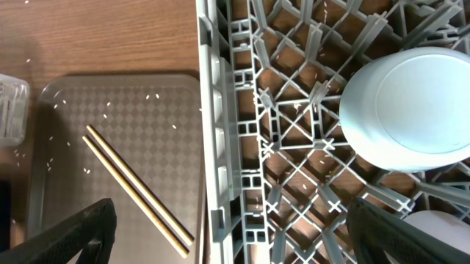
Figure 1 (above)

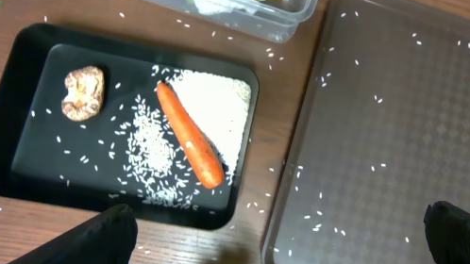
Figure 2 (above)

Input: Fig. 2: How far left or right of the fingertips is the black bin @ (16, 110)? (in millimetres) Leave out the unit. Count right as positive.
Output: -297
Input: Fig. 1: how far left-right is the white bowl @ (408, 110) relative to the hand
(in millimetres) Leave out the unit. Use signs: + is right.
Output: +141
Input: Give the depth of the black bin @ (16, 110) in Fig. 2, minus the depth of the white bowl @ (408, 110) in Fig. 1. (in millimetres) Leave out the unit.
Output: 150
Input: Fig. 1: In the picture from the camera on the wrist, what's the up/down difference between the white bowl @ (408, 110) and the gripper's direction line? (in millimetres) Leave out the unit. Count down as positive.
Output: -7
